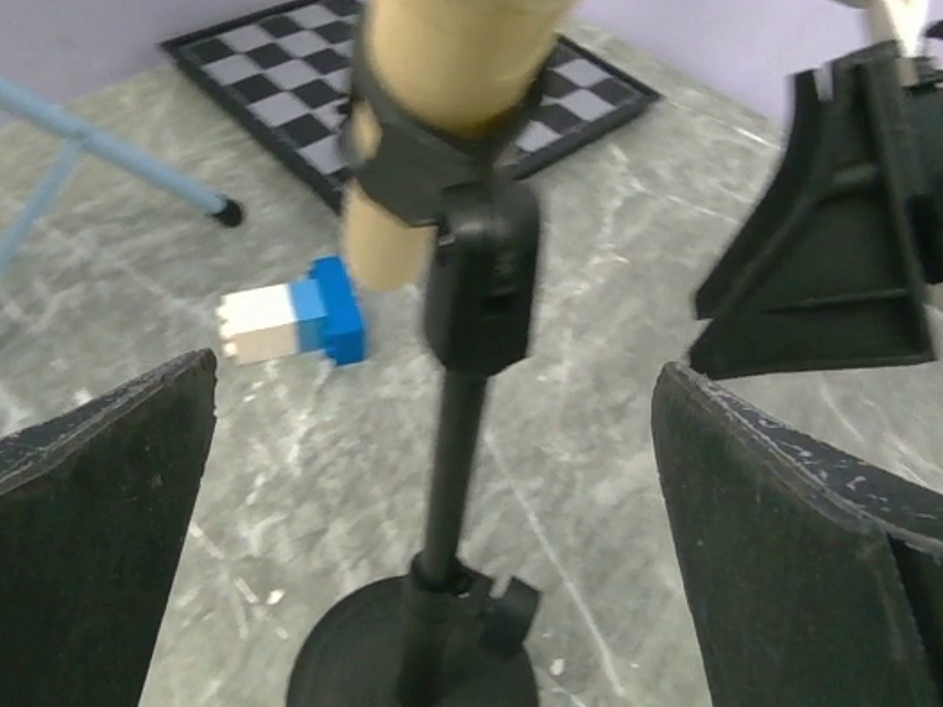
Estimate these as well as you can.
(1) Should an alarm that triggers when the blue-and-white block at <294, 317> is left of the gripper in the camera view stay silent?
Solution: no
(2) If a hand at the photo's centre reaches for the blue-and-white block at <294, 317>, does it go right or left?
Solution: left
